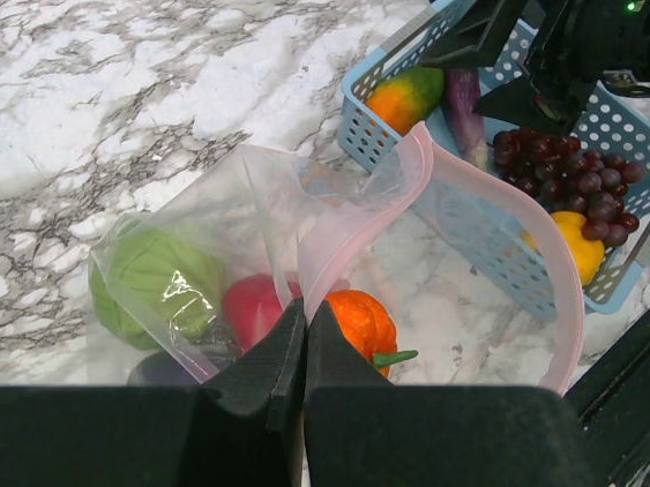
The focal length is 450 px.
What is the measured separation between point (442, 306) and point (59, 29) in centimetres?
46.9

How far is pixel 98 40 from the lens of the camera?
461mm

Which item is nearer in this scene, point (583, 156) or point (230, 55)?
point (583, 156)

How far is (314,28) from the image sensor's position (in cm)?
51.4

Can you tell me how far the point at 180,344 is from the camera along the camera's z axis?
0.30 meters

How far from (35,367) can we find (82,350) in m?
0.04

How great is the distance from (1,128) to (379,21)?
409mm

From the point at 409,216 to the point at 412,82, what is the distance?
0.415 ft

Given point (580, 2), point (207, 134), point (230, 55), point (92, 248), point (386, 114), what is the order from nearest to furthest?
point (580, 2) < point (92, 248) < point (386, 114) < point (207, 134) < point (230, 55)

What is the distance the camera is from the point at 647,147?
44.3 centimetres

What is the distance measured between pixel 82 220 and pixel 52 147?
0.263 feet

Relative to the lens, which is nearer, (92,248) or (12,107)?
(92,248)

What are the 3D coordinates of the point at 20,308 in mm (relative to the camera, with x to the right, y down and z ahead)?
(-244, 52, 361)

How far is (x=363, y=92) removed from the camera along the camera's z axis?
0.43 m

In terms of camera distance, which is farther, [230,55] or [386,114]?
[230,55]

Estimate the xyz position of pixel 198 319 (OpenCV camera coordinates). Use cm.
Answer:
(-8.7, 5.2, 30.9)

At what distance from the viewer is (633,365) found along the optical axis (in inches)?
17.12

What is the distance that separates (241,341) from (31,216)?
23.1 cm

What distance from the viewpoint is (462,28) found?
33.6 centimetres

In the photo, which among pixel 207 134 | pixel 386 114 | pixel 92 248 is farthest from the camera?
pixel 207 134

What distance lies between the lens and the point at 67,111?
1.405ft

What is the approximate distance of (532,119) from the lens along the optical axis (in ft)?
1.21

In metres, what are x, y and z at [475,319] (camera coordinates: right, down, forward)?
(0.142, 0.071, 0.423)
